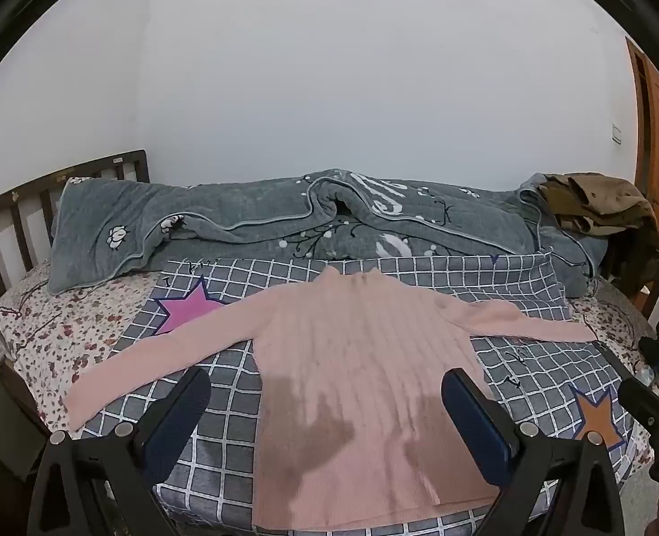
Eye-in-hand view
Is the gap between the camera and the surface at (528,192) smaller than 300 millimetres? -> nope
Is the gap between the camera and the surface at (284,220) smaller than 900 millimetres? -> yep
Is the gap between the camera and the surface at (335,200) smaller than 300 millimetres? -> nope
